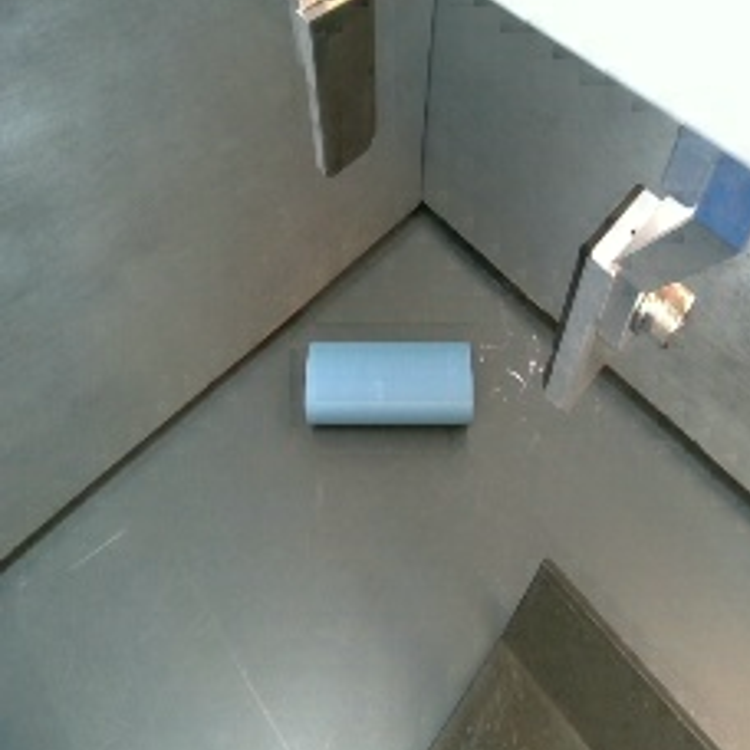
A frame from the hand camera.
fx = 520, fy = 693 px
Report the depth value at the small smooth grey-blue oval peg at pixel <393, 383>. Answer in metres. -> Roughly 0.307m
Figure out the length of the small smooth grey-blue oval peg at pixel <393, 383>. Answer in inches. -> Roughly 3.9in
